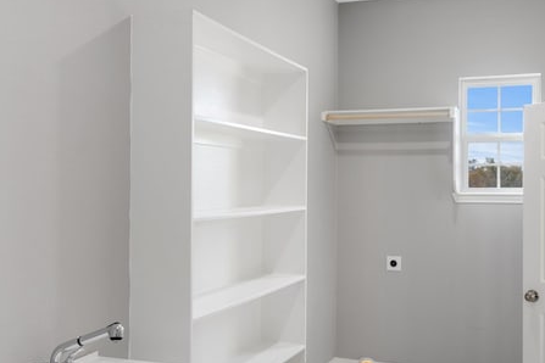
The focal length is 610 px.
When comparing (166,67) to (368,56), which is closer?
(166,67)

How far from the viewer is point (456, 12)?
4424mm

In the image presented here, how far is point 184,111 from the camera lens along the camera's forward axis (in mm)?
2186

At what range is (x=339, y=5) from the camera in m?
4.79

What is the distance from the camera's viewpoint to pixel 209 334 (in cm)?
289

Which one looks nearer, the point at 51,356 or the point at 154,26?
the point at 51,356

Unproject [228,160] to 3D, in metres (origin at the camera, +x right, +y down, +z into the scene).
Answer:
(-0.22, -0.11, 3.07)

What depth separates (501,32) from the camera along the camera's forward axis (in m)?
4.29

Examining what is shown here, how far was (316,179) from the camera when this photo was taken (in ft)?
14.0

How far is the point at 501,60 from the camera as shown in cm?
428

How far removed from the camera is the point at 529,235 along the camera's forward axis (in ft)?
10.9

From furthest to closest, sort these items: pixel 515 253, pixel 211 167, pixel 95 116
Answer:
pixel 515 253 > pixel 211 167 > pixel 95 116

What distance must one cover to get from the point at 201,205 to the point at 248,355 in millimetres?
829

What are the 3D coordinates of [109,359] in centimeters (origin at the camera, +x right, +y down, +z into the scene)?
(-54, 60, 205)

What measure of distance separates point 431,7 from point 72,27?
10.3 feet

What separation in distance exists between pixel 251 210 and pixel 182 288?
770 millimetres

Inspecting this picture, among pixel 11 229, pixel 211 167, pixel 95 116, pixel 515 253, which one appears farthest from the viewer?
pixel 515 253

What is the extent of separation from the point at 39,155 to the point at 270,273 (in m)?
1.74

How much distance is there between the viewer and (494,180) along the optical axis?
434cm

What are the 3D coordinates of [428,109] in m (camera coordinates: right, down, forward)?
(1.08, -0.50, 4.23)

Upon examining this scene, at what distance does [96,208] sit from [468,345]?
3178 mm

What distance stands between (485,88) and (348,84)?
3.34ft

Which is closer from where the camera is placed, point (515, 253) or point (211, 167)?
point (211, 167)
